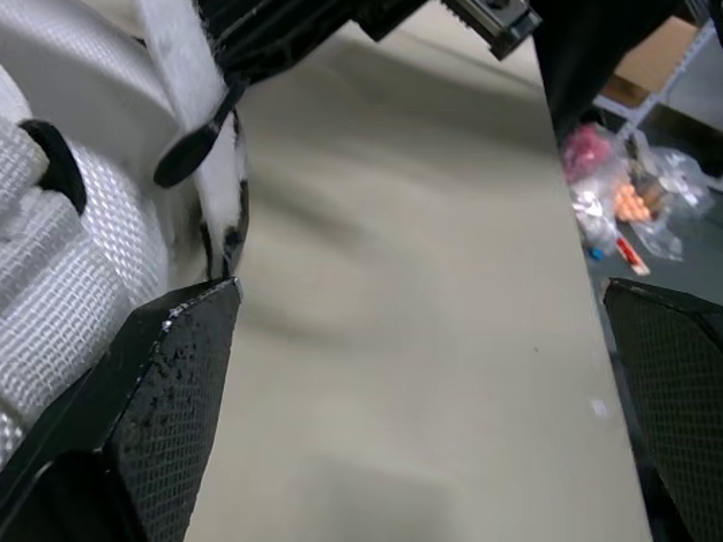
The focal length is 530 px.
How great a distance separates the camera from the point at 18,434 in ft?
0.211

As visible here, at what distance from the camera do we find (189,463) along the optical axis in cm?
7.4

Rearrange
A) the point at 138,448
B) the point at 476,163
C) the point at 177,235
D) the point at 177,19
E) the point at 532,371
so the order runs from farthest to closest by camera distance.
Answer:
1. the point at 476,163
2. the point at 532,371
3. the point at 177,235
4. the point at 177,19
5. the point at 138,448

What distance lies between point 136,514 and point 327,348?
0.255ft

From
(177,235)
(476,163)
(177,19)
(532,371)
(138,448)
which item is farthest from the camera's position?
(476,163)

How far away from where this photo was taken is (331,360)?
0.134m

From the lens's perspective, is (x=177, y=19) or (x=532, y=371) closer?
(x=177, y=19)

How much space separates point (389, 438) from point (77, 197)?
0.084 meters

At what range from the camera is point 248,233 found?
151 mm

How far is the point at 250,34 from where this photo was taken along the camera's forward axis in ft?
0.430

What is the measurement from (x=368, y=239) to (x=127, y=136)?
82 millimetres

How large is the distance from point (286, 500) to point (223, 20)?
0.112 metres

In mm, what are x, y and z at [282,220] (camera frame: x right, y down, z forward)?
(-23, -15, 158)

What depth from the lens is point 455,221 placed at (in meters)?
0.184

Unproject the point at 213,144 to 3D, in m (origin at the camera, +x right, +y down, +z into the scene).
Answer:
(-0.027, -0.023, 0.098)

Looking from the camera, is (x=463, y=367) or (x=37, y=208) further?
(x=463, y=367)

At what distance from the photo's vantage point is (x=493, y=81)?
0.264 metres

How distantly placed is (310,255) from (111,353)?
0.088 m

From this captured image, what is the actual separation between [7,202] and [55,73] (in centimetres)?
4.3

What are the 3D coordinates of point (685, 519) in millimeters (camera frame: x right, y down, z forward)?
(46, 36, 74)

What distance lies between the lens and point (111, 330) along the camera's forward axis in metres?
0.078

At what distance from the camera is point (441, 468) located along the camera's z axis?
0.410ft

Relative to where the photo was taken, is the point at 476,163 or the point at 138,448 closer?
the point at 138,448
